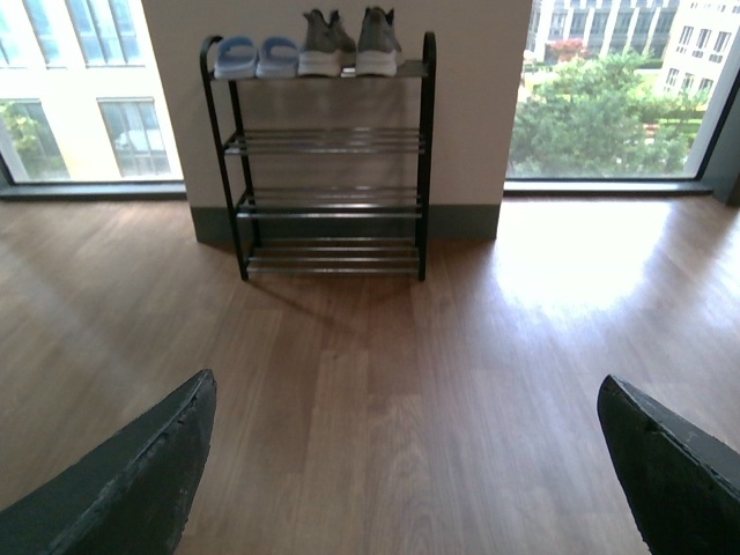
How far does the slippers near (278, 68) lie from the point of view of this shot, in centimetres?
102.1
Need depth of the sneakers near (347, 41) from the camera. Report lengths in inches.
40.2
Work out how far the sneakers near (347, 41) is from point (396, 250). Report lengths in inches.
21.7
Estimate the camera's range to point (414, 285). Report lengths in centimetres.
120.8
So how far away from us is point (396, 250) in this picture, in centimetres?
131.7
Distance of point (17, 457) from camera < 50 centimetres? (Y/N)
N
